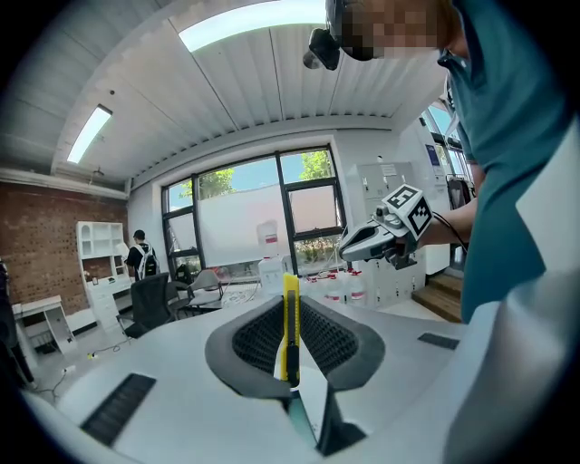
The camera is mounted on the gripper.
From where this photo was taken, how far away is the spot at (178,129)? Its depth is about 1.759m.
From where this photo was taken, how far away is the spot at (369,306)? Its depth is about 1.775m.
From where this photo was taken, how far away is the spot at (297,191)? Its depth is about 2.720m.
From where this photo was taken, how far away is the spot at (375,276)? Its depth is about 1.714m.
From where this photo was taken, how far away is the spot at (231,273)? Its depth is about 2.815m.
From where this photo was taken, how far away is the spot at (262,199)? Its depth is about 2.767m.
